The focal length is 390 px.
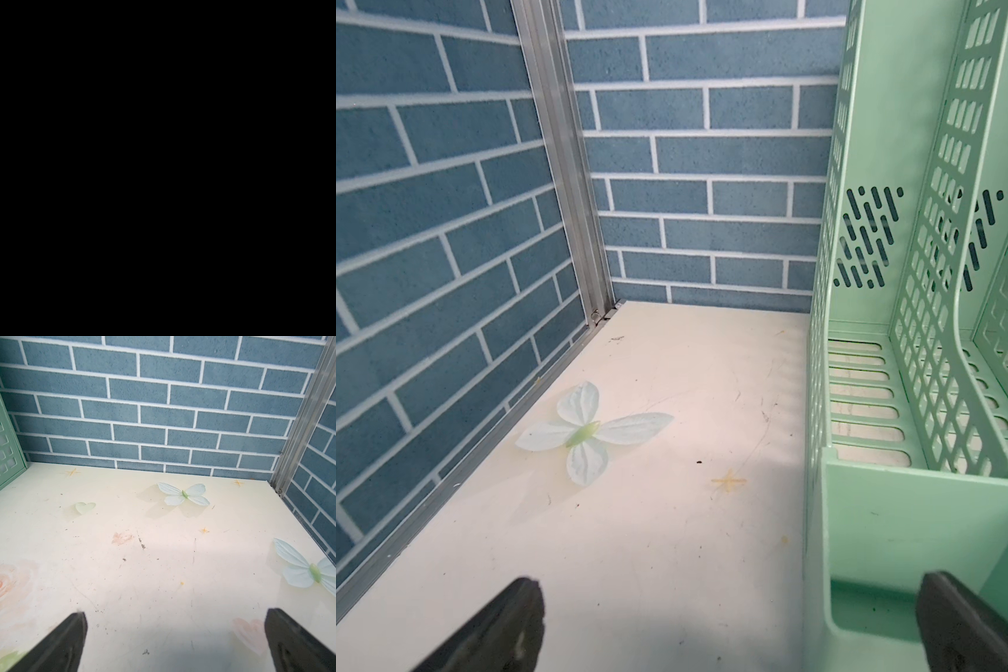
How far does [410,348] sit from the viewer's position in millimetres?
341

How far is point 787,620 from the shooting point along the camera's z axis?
0.183 metres

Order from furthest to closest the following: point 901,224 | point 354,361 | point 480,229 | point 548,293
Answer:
point 548,293 → point 480,229 → point 901,224 → point 354,361

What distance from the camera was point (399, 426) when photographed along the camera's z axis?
0.333m

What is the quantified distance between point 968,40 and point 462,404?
0.476 metres

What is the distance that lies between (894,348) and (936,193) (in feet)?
0.425

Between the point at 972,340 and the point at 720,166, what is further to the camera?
the point at 720,166

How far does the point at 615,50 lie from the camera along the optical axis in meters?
0.435

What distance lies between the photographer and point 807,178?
414 millimetres

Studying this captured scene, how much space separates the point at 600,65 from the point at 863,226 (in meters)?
0.322

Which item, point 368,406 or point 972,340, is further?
point 972,340

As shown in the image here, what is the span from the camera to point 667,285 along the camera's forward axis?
53.8 centimetres

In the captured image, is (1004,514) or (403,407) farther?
(403,407)

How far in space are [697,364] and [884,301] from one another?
192 mm

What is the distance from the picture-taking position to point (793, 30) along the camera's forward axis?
14.22 inches

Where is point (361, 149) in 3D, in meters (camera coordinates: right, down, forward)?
(-0.198, -0.115, 0.300)

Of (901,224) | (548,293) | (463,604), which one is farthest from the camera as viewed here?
(548,293)

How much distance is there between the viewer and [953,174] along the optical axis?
242 millimetres

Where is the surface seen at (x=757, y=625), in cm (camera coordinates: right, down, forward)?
(4.2, 13.3, 18.4)

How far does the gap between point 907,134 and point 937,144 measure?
0.093 feet

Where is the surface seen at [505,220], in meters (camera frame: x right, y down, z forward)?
(-0.158, -0.105, 0.425)

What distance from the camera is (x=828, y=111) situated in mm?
379

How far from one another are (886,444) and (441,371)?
36.0 centimetres
